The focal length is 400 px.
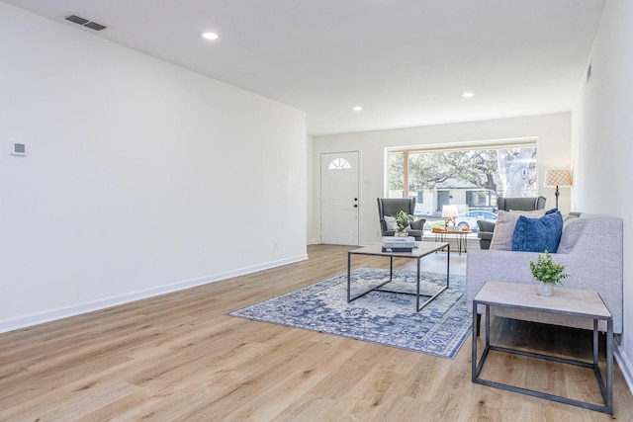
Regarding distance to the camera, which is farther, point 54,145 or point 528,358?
point 54,145

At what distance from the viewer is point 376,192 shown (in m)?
8.17

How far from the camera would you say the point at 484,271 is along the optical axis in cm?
272

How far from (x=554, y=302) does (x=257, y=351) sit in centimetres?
171

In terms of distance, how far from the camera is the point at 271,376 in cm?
219

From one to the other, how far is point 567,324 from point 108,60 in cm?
411

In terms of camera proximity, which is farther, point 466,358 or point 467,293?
point 467,293

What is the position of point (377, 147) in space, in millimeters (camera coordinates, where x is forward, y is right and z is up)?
(8133, 1228, 1278)

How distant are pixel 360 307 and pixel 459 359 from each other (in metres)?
1.21

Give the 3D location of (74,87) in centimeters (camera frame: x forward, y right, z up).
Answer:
(338, -203, 104)

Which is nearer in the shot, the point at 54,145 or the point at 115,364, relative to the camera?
the point at 115,364

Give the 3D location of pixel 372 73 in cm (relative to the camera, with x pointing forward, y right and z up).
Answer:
(457, 63, 156)

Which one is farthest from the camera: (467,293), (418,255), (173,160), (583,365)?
(173,160)

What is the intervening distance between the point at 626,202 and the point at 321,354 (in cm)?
196

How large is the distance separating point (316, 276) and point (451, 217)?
334 cm

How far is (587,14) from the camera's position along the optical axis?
315cm

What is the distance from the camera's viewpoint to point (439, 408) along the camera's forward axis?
1825 millimetres

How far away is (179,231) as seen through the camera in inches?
171

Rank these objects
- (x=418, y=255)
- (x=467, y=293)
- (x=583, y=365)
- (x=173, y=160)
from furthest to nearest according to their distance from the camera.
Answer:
1. (x=173, y=160)
2. (x=418, y=255)
3. (x=467, y=293)
4. (x=583, y=365)

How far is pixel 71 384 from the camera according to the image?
209 centimetres

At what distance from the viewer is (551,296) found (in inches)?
84.4

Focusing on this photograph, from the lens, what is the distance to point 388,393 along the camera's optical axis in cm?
198

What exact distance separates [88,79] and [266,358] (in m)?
2.83
